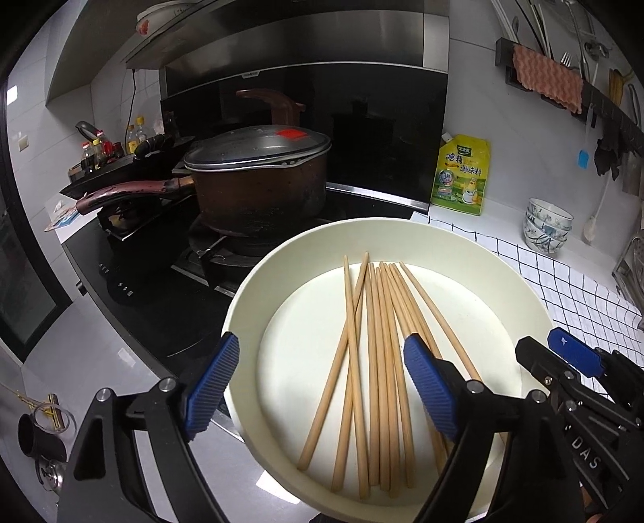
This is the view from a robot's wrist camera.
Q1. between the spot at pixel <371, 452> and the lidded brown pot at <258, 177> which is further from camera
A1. The lidded brown pot at <258, 177>, by depth.

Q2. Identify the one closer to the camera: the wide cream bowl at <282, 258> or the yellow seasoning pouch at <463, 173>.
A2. The wide cream bowl is in front.

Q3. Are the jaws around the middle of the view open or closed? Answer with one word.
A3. Open

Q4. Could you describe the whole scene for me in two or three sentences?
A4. This is a kitchen with a black stove, where a brown lidded pot sits on a burner. In front is a wide cream pan holding a bunch of wooden sticks, with black gripper jaws with blue pads reaching over it. Behind it are a yellow pouch, stacked patterned bowls and a wall rack of utensils.

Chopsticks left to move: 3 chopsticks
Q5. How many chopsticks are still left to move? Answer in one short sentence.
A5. There are 3 chopsticks left to move.

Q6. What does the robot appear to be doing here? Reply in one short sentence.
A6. It seems to be handling wooden chopsticks in a wide, cream-coloured pan.

